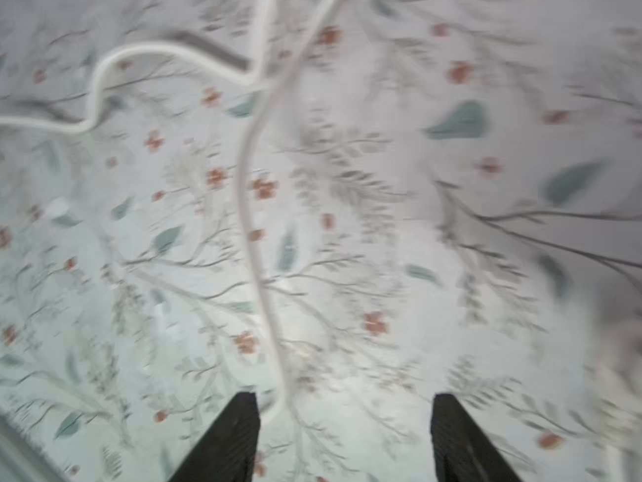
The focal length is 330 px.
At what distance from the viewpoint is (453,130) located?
0.570 feet

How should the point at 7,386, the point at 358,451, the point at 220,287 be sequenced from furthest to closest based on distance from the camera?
the point at 7,386 → the point at 220,287 → the point at 358,451

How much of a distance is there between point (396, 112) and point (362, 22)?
2.12 inches

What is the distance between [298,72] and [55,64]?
0.704 feet

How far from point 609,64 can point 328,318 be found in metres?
0.19

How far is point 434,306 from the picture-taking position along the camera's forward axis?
0.18m

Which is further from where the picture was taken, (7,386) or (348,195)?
(7,386)

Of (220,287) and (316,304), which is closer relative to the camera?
(316,304)

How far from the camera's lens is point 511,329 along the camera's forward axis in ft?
0.56

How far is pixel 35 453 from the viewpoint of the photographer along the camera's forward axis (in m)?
0.31

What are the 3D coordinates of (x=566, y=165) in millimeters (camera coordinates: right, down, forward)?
(124, -36, 157)

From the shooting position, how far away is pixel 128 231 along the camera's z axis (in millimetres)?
258

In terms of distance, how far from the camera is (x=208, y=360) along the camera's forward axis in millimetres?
240

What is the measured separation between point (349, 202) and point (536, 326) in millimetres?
118

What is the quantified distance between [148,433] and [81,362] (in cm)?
7.9

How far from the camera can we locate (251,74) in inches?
8.45

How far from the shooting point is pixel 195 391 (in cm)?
24.5

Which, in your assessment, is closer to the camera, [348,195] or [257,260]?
[348,195]

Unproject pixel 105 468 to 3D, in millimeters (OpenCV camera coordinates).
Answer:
(-168, 166, 281)

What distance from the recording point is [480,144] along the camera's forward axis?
0.557ft

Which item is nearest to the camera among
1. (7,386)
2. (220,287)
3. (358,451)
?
(358,451)

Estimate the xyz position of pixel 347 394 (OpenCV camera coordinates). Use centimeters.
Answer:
(1.7, 8.7, 20.5)

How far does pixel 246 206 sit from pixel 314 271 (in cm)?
6.1
